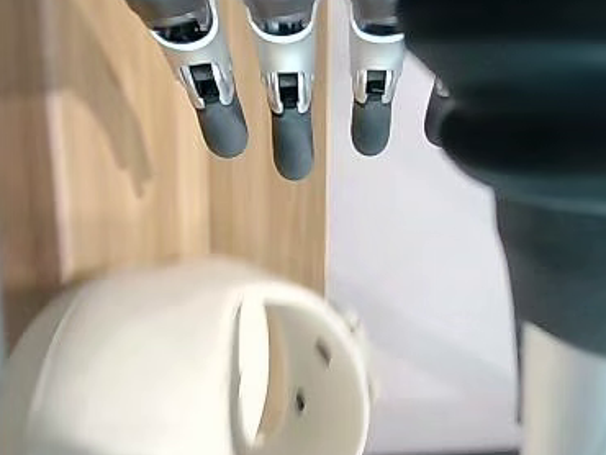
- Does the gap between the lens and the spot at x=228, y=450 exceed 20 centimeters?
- No
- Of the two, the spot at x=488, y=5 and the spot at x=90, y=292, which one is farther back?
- The spot at x=90, y=292
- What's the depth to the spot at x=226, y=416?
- 10.7 centimeters
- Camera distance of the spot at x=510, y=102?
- 4.4 centimeters
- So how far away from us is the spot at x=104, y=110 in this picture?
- 13.9 centimeters
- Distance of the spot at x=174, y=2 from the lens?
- 6.6 centimeters
